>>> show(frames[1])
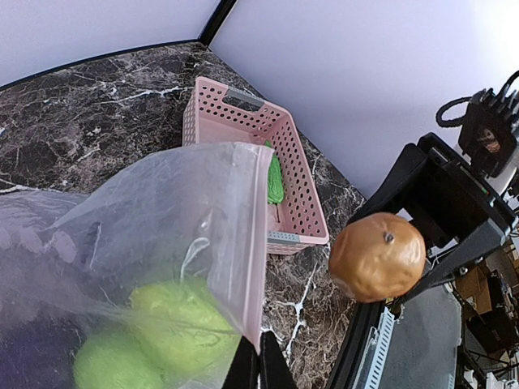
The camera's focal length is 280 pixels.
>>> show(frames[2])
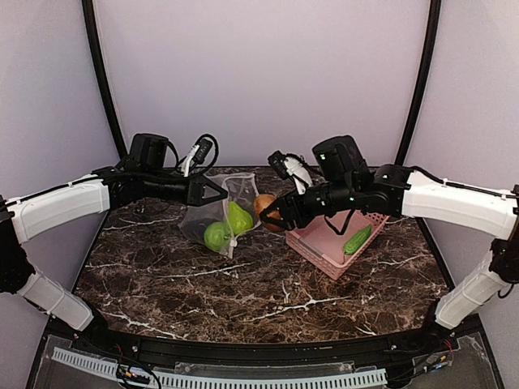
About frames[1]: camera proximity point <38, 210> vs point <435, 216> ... point <435, 216>
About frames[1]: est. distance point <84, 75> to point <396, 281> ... 55.1 cm
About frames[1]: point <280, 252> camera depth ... 43.1 cm
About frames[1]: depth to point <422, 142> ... 18.2 cm
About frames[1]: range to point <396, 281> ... 13.4 cm
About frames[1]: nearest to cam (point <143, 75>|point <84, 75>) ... point <84, 75>
